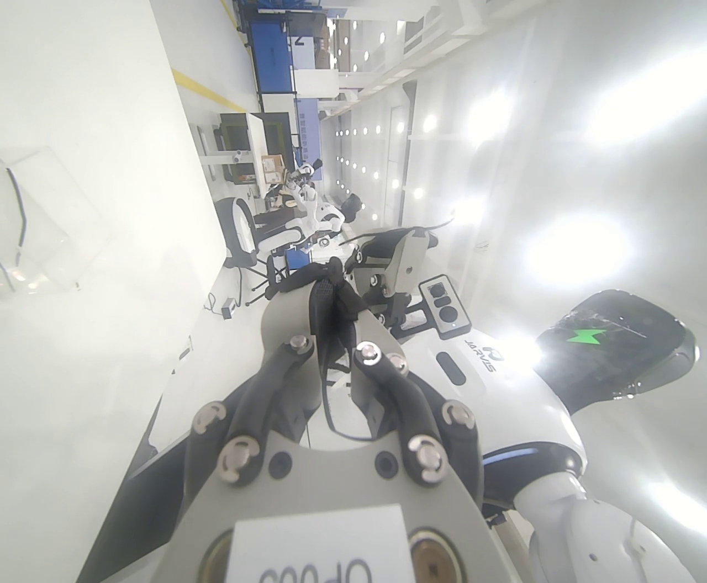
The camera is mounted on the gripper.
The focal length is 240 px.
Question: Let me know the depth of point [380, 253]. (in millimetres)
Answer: about 194 millimetres

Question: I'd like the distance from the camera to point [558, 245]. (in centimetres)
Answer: about 325.3 centimetres

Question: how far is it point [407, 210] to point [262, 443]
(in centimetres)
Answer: about 643.8 centimetres

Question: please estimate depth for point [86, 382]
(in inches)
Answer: about 10.6 inches

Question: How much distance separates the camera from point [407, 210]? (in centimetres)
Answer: about 596.8 centimetres

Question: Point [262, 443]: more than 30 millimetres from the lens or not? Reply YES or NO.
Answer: YES

